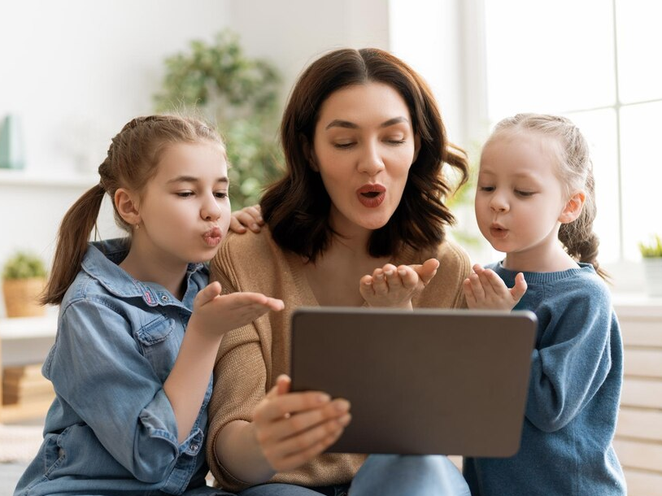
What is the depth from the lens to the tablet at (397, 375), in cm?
96.4
